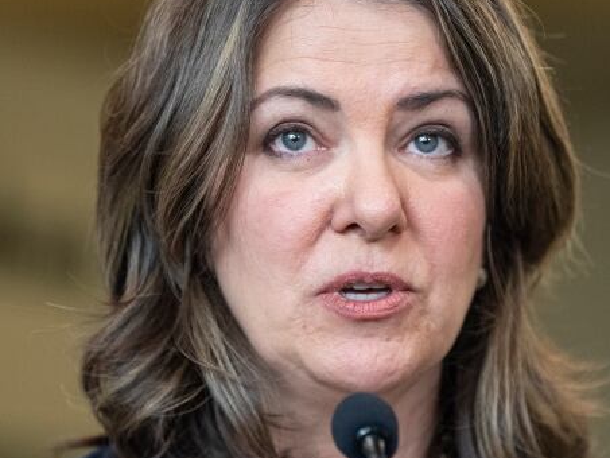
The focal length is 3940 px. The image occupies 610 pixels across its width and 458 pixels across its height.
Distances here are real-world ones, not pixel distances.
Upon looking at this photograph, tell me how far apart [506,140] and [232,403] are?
450 mm

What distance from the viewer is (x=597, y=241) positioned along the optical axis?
703 inches

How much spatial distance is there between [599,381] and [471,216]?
624 mm

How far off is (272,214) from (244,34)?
9.3 inches

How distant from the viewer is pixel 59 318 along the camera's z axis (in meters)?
16.2

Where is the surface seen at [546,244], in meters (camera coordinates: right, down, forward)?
(0.30, 0.02, 4.94)

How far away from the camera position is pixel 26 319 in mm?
16435

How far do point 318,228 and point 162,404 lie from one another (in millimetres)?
396

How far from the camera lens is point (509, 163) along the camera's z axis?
4.66 meters

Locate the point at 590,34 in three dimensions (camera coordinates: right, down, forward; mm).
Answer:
(1171, -798, 16127)

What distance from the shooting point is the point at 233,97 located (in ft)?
14.6

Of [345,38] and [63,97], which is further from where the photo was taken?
[63,97]

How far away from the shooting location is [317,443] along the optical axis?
4.62m

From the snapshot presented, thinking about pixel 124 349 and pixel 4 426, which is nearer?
pixel 124 349

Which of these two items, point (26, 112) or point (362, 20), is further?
point (26, 112)

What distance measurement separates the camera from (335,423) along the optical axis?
13.2 ft

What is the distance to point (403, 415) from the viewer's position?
15.5 ft

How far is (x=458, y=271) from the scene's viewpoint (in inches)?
179

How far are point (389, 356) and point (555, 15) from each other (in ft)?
37.4

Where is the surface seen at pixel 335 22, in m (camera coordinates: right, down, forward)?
(0.04, -0.24, 4.51)

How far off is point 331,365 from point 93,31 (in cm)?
1181
